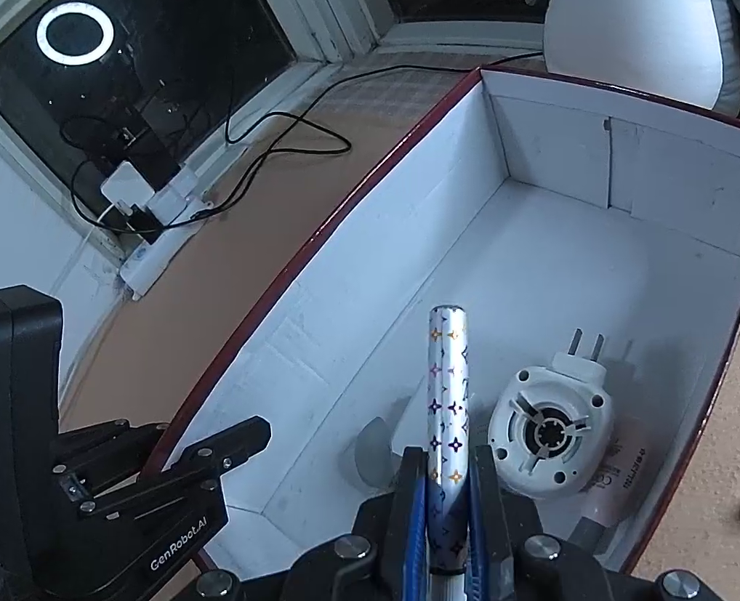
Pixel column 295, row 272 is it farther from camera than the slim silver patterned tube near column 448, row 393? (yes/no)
yes
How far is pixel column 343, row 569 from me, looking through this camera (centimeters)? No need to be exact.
7cm
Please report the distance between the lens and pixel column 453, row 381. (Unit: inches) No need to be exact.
5in
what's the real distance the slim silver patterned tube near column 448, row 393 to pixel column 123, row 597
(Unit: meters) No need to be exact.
0.13m
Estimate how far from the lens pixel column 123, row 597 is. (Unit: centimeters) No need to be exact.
11cm
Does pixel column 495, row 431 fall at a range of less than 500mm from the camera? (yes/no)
yes
